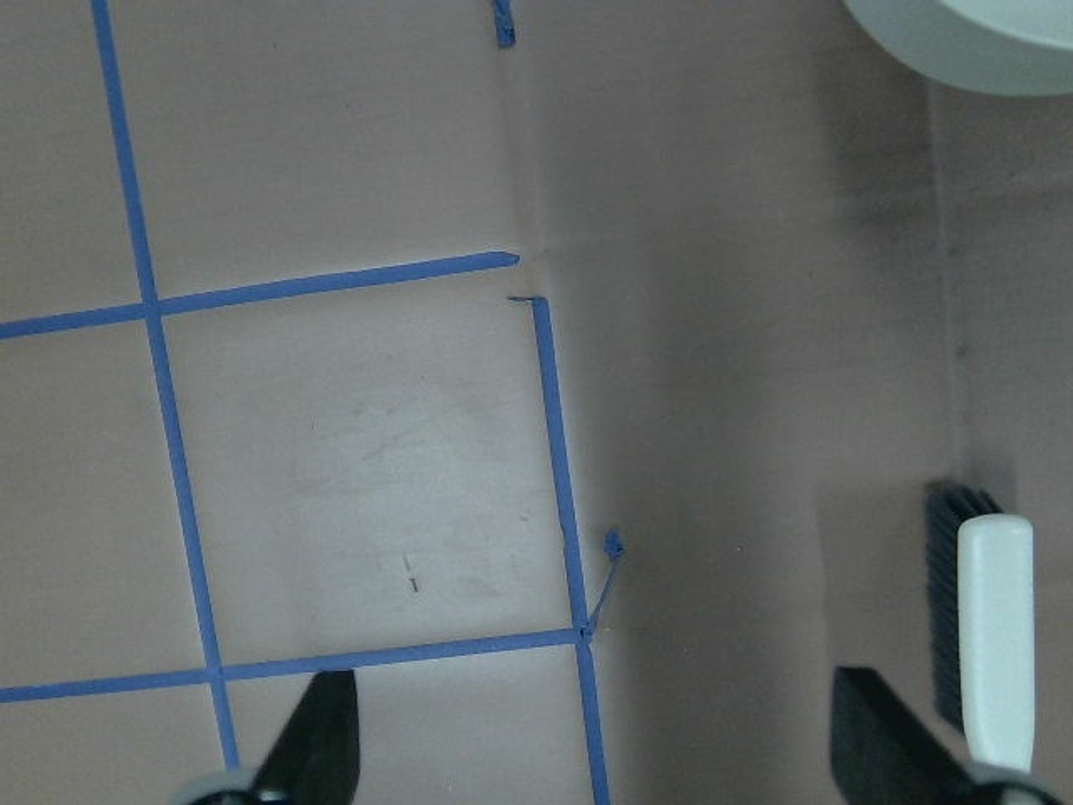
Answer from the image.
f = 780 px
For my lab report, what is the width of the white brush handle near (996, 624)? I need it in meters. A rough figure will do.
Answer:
0.04 m, roughly.
